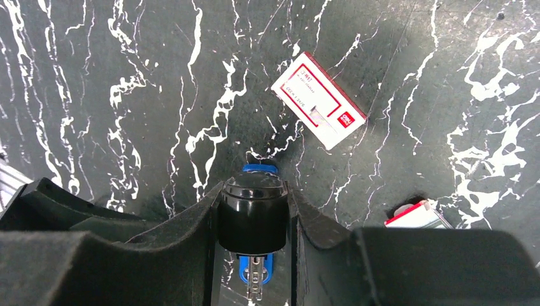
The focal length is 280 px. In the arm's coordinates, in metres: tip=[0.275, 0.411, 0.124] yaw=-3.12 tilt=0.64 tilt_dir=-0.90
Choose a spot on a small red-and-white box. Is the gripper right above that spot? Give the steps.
Small red-and-white box: pixel (306, 88)
Where the gripper would land: (309, 134)
Gap right in the picture: about 0.001 m
Gap up in the picture: about 0.042 m
Picture right, in the arm's axes = (cos(yaw), sin(yaw)) = (cos(-3.12), sin(-3.12)) = (-1.000, -0.022)
Picture up, in the arm's axes = (-sin(yaw), cos(yaw)) = (0.022, -1.000)
Move = gap right * picture right + gap up * picture up = 0.001 * (-1.000, -0.022) + 0.042 * (0.022, -1.000) = (0.000, -0.042) m
New position = tip + move = (0.275, 0.411) + (0.000, -0.042) = (0.275, 0.369) m
Length of the move = sqrt(0.000^2 + (-0.042)^2) = 0.042 m
Lined up (within 0.02 m)? 0.042 >= 0.02, so no
